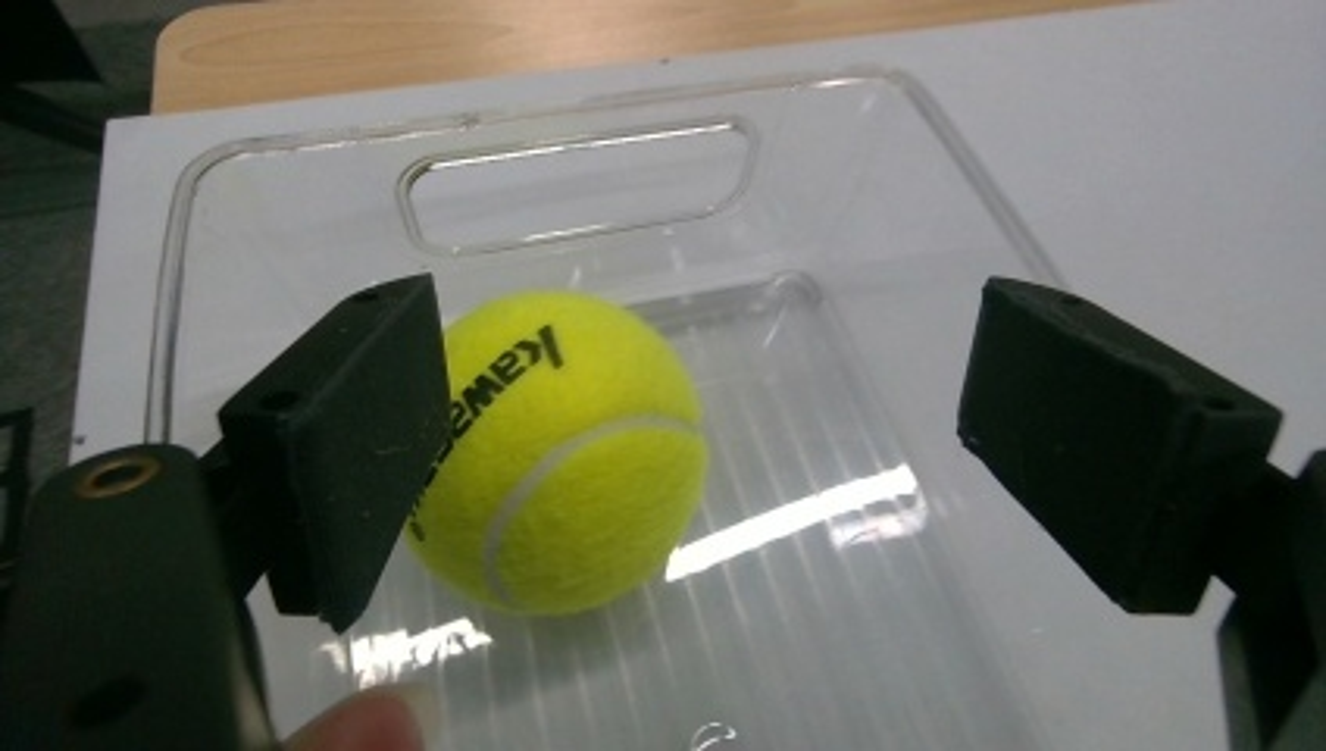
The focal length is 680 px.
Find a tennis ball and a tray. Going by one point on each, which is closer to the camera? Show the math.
Tennis ball: at (558, 502), depth ≈ 12.3 cm
Tray: at (692, 179), depth ≈ 23.8 cm
Depths: 12.3 < 23.8
Closer: tennis ball
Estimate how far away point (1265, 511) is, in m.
0.069
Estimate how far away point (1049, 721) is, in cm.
15.9
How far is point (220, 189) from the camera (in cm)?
13.4
